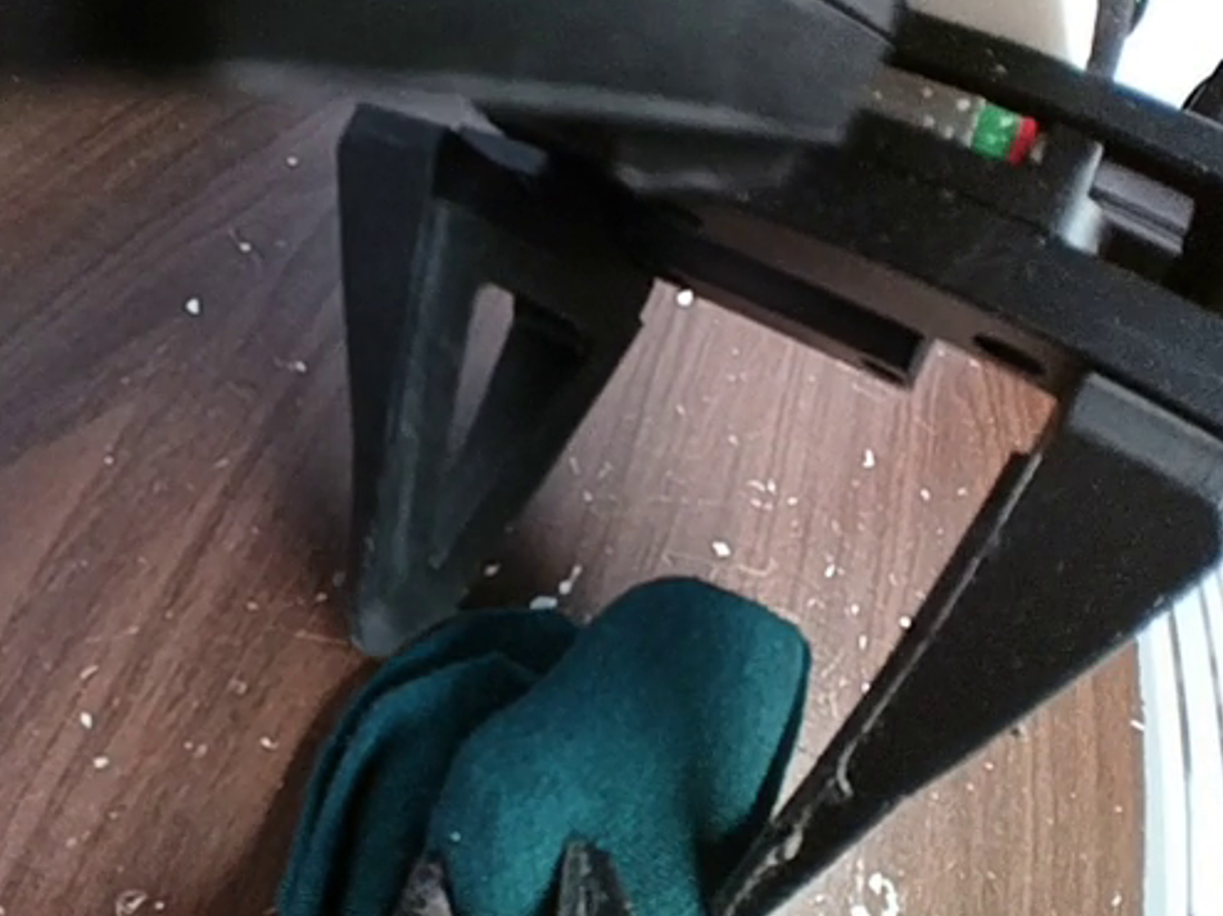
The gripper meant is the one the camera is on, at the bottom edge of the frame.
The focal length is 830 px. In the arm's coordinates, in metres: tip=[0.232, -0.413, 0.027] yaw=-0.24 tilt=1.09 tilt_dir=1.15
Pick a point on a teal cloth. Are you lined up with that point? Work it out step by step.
Teal cloth: pixel (521, 734)
Going straight down, the gripper lands at: (510, 887)
Error right in the picture: about -0.001 m
Error up in the picture: about 0.018 m
Picture right, in the arm's axes = (cos(yaw), sin(yaw)) = (cos(-0.24), sin(-0.24)) = (0.971, -0.238)
Picture up, in the arm's axes = (-sin(yaw), cos(yaw)) = (0.238, 0.971)
Move = error right * picture right + error up * picture up = -0.001 * (0.971, -0.238) + 0.018 * (0.238, 0.971) = (0.003, 0.018) m
Target = tip + move = (0.232, -0.413) + (0.003, 0.018) = (0.235, -0.395) m
Length of the move = sqrt(0.003^2 + 0.018^2) = 0.018 m
Lined up (within 0.02 m)? 0.018 < 0.02, so yes
